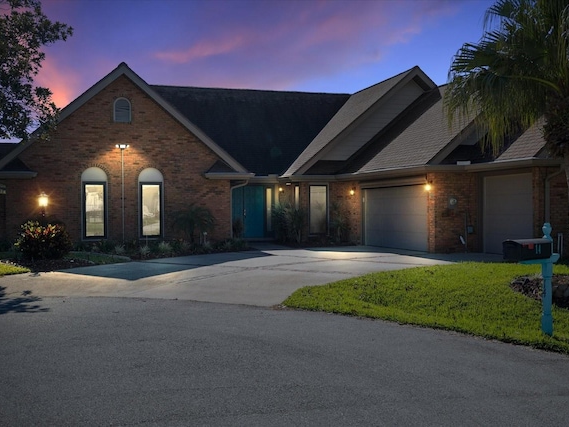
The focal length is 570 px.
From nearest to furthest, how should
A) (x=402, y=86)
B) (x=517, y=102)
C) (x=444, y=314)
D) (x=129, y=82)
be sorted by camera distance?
1. (x=444, y=314)
2. (x=517, y=102)
3. (x=129, y=82)
4. (x=402, y=86)

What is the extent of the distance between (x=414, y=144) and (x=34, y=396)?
16331 mm

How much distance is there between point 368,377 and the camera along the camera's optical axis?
5900 mm

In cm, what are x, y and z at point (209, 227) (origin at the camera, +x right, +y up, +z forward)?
(-269, -50, 2053)

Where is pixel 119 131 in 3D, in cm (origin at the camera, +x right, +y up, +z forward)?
(-579, 288, 2015)

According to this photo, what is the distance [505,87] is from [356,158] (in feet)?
40.5

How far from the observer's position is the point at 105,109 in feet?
65.8

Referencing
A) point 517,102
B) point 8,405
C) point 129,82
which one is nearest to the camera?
point 8,405

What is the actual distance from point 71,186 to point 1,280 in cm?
666

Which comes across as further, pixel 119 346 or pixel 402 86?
pixel 402 86

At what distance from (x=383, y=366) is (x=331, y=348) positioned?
964 millimetres

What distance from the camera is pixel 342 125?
24.1 m

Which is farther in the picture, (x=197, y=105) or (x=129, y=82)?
(x=197, y=105)

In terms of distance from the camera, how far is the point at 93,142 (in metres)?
19.9

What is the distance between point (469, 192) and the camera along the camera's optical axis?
58.3 ft

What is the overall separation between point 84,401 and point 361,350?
331cm

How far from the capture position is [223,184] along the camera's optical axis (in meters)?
21.3

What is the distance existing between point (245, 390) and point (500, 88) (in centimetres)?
778

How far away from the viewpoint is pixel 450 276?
1231 cm

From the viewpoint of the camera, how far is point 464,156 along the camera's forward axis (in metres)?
17.6

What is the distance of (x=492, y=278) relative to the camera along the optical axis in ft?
38.2

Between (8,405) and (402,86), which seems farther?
(402,86)

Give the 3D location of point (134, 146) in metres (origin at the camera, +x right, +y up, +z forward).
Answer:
(-5.30, 2.37, 20.26)
